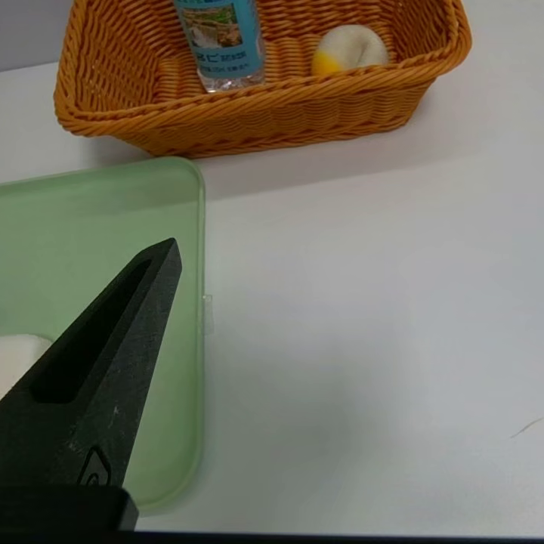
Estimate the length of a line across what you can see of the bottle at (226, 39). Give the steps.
Actual size ≈ 5.8 cm
Opposite edges: (191, 47), (261, 32)
Apparent size = √((261 − 191)² + (47 − 32)²) = 72 px
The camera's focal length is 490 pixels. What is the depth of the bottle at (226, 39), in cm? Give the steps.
Distance from the camera = focal length × actual size / apparent size = 490 × 5.8 / 72 = 39.5 cm
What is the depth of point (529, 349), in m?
0.315
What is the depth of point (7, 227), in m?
0.410
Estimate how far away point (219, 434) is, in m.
0.313
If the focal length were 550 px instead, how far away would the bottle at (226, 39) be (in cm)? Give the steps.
Distance from the camera = focal length × actual size / apparent size = 550 × 5.8 / 72 = 44.3 cm
